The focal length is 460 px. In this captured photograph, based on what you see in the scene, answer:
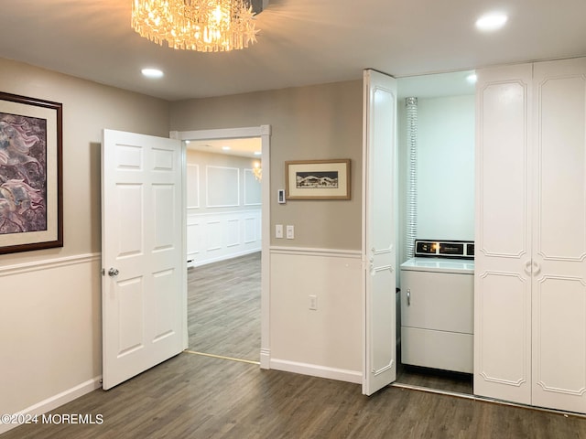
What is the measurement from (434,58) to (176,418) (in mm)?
3008

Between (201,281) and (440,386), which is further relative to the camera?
(201,281)

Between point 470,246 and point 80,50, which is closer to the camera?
point 80,50

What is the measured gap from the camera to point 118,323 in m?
3.70

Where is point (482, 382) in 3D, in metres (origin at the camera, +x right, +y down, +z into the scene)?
(1.39, 1.21, 3.37)

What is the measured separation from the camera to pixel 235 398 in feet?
11.3

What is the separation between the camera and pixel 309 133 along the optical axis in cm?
385

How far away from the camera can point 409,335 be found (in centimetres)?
388

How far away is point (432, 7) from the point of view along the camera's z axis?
7.30ft

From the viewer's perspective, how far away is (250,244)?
11.9 metres

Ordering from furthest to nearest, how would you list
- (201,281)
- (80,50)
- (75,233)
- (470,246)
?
(201,281)
(470,246)
(75,233)
(80,50)

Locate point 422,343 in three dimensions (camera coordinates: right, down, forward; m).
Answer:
(1.09, 1.04, 3.84)

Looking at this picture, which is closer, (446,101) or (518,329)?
(518,329)

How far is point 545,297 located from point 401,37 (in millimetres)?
2019

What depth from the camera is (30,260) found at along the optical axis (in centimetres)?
315

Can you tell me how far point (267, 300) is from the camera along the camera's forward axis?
13.3ft

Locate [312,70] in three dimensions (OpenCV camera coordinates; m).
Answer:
(0.15, -1.10, 3.38)

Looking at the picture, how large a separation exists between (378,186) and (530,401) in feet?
6.14

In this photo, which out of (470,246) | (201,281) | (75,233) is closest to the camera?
(75,233)

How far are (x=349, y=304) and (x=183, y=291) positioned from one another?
1689 millimetres

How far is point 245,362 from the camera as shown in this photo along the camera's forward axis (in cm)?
417

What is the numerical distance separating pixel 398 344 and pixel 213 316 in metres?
2.44

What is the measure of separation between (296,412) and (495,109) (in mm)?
2582
